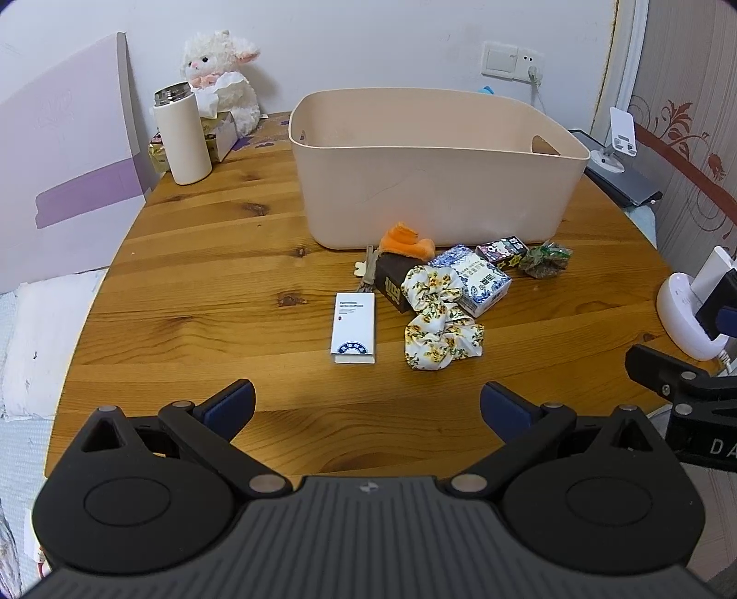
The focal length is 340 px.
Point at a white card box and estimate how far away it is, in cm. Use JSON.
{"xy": [353, 328], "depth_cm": 25.9}
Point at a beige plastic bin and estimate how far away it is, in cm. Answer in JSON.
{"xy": [433, 194], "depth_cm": 27.8}
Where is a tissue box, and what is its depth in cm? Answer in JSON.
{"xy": [221, 132], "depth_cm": 48.0}
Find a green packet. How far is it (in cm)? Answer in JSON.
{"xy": [546, 259], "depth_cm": 28.7}
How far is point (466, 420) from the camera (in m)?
0.224
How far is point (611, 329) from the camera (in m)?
0.274
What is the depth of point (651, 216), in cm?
59.2
